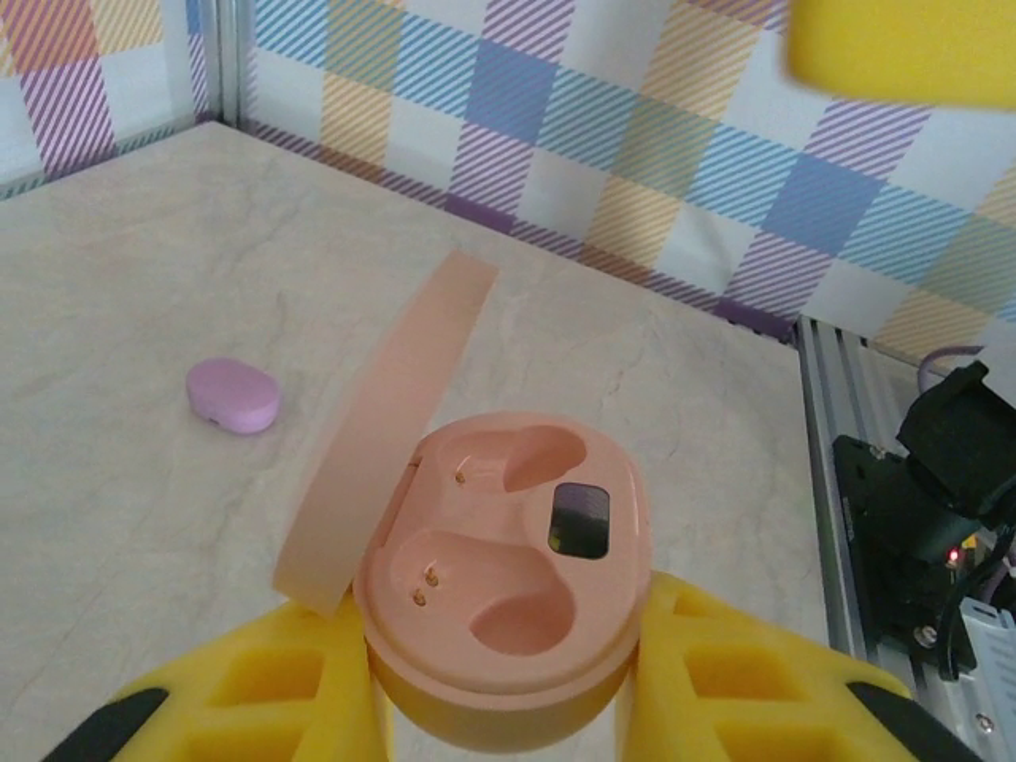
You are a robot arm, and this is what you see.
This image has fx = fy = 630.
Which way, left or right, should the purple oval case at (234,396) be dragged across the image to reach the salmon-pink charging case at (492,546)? Right
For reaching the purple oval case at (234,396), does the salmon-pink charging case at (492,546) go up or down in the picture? Up
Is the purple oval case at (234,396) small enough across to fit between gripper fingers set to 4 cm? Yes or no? No
